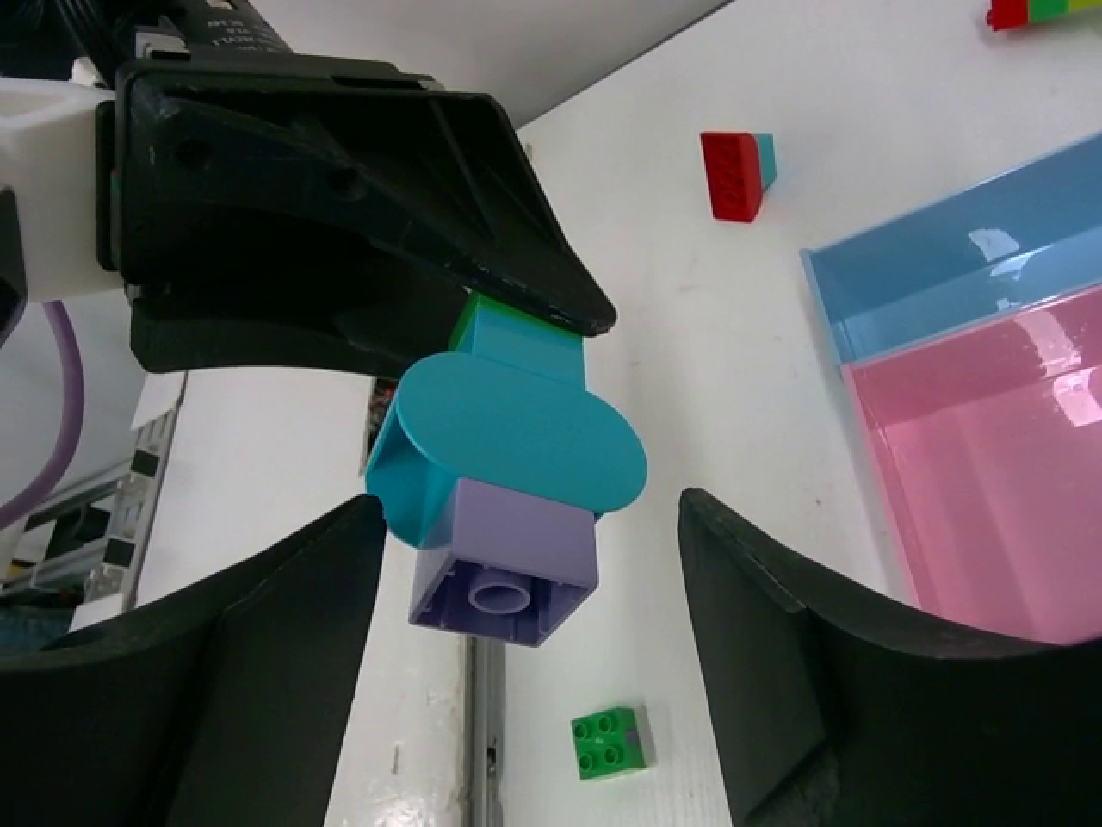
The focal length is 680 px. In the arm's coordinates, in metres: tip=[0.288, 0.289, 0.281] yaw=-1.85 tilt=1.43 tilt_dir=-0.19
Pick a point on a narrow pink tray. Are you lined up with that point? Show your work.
Narrow pink tray: pixel (982, 417)
Where the gripper would land if it went straight down: (530, 506)
Offset right in the picture ≈ 0.111 m
Offset up in the picture ≈ 0.114 m
Picture right, in the arm's axes = (cos(yaw), sin(yaw)) = (cos(-1.85), sin(-1.85)) = (-0.276, -0.961)
Picture up, in the arm's axes = (-sin(yaw), cos(yaw)) = (0.961, -0.276)
Move = offset right · picture right + offset up · picture up = 0.111 · (-0.276, -0.961) + 0.114 · (0.961, -0.276) = (0.079, -0.138) m
New position = tip + move = (0.288, 0.289) + (0.079, -0.138) = (0.367, 0.151) m
Distance to move = √(0.079² + (-0.138)²) = 0.159 m
Lined up (within 0.02 m)? 0.159 ≥ 0.02, so no
